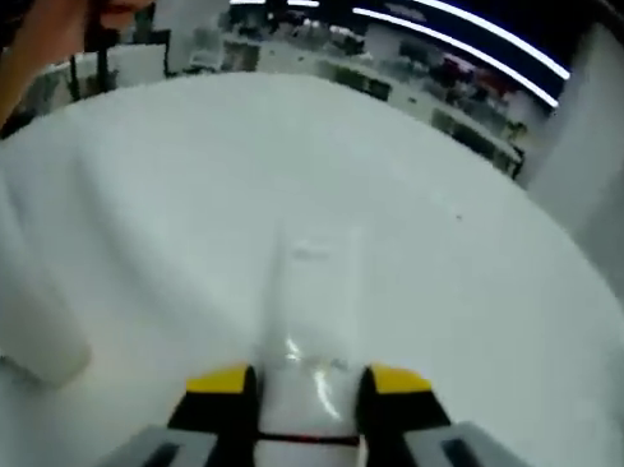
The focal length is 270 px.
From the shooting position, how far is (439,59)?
3.650m

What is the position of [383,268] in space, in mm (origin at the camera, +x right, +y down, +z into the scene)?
(56, 27, 201)

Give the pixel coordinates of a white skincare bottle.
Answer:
(310,314)

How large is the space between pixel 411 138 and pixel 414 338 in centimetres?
50.8

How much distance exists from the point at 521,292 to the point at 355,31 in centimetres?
538.1

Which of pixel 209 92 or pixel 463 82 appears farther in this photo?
pixel 463 82

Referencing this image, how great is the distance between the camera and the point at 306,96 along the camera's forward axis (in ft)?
1.922

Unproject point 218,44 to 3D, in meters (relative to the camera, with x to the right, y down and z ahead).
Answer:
(-1.017, -2.150, 2.296)

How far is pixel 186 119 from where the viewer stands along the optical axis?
330 mm

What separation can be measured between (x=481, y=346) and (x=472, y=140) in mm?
2777

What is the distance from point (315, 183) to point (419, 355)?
0.622ft

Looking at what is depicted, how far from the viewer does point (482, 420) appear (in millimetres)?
119

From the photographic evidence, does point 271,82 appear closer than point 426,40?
Yes

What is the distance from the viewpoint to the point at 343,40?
4047 mm

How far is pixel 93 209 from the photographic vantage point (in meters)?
0.165

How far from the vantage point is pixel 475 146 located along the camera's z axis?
2.248 m

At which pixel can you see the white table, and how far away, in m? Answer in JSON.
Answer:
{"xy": [437, 282], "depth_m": 0.208}

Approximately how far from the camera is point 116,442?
6.7 cm

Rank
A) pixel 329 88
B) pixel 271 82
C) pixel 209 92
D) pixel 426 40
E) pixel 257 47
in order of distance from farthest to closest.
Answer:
pixel 426 40
pixel 257 47
pixel 329 88
pixel 271 82
pixel 209 92
